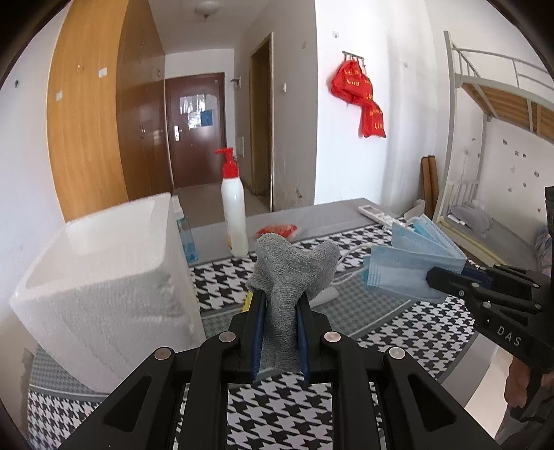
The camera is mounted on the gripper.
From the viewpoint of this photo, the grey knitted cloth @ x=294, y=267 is 11 centimeters away.
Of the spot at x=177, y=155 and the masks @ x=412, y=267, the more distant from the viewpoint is the spot at x=177, y=155.
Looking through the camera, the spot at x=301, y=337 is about 8 centimeters away.
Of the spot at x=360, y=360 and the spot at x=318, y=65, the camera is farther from the spot at x=318, y=65.
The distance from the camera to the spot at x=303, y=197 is 163 centimeters.
